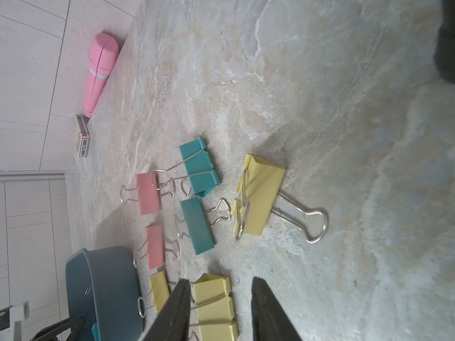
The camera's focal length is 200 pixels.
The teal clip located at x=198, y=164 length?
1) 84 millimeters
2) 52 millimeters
2

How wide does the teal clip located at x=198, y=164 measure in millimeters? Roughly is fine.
25 millimeters

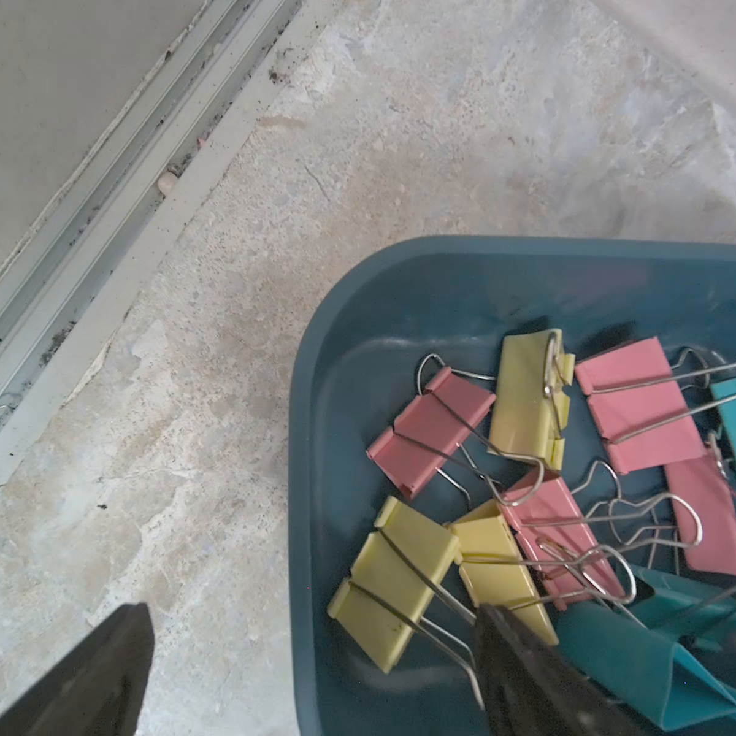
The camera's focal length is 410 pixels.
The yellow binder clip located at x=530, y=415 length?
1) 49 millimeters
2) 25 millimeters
1

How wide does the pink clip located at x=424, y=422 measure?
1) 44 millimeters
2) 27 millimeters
2

